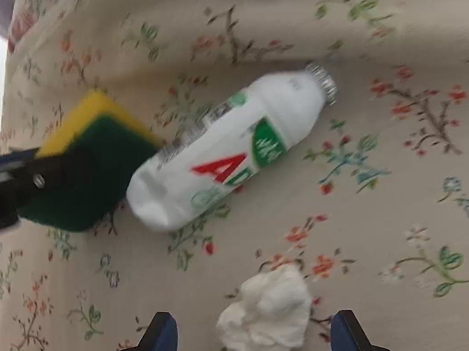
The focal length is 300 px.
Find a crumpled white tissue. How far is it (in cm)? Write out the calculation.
Pixel: (266, 317)
Endpoints: (238, 292), (305, 340)
Apparent size = √((305 - 238)² + (340 - 292)²) = 82 px
Physical size ≈ 4.0 cm
Distance = focal length × physical size / apparent size = 300 × 4.0 / 82 = 14.6 cm
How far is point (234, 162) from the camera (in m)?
0.149
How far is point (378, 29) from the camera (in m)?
0.129
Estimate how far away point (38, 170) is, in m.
0.116
